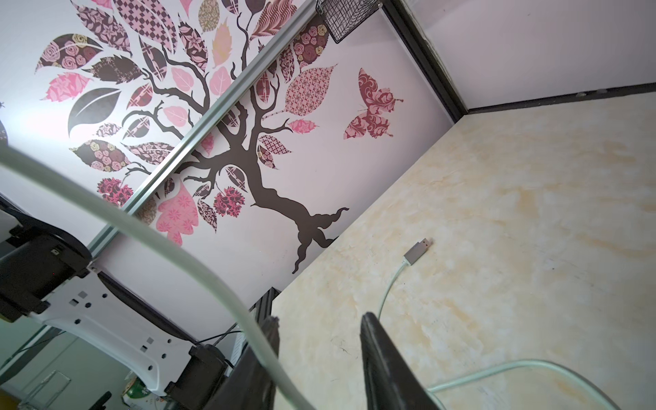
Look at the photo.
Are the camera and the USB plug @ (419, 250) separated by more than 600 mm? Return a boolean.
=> False
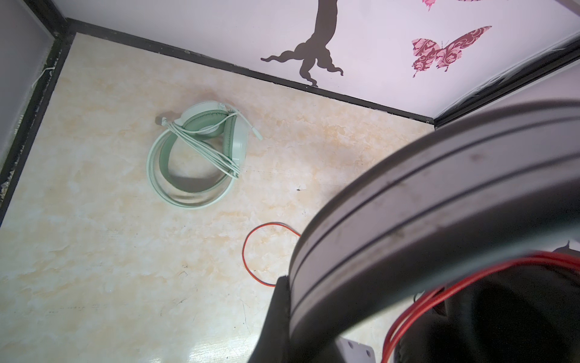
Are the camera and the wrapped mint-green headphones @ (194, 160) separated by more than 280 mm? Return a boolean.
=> True
